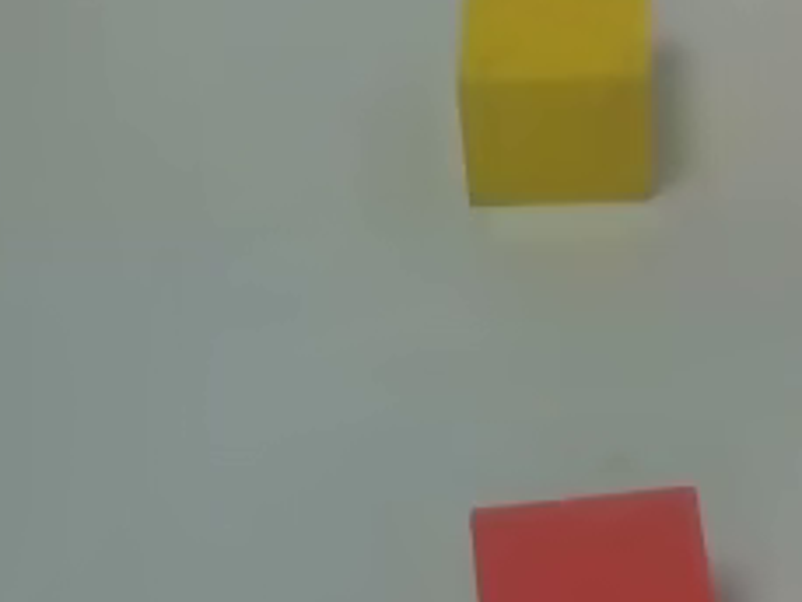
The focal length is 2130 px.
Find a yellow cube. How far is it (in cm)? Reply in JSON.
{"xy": [555, 61], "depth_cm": 44.6}
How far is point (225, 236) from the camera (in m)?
0.490
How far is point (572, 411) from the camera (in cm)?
44.6
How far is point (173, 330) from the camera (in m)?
0.474
